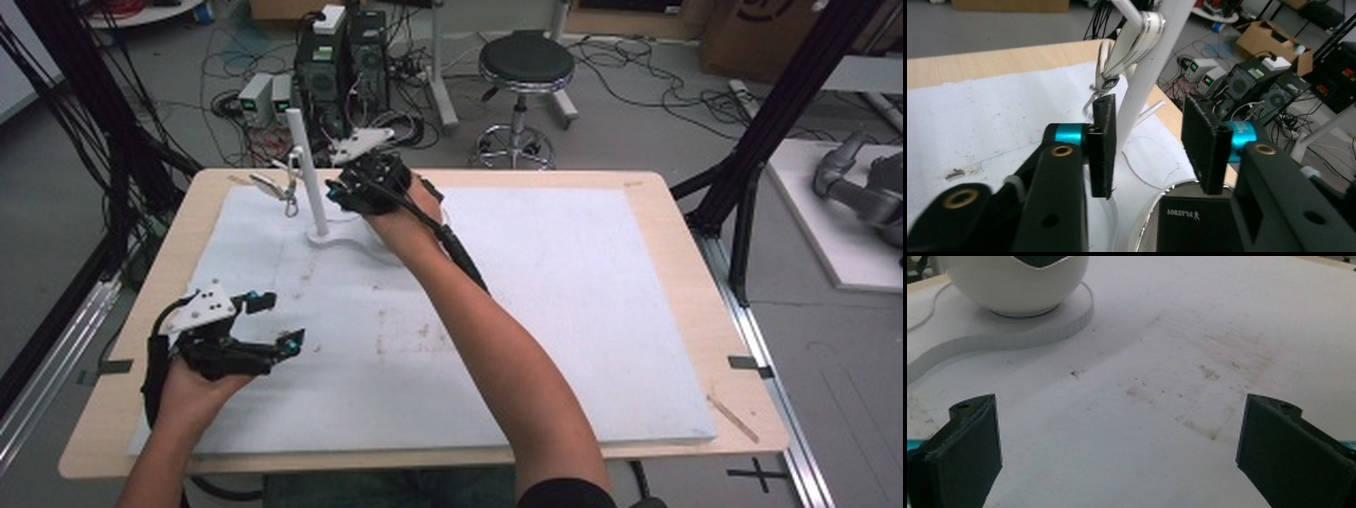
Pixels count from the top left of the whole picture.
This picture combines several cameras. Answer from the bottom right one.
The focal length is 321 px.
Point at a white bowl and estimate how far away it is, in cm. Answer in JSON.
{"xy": [1013, 273], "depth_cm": 25.3}
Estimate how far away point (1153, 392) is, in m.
0.259
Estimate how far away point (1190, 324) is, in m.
0.347
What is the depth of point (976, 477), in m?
0.084
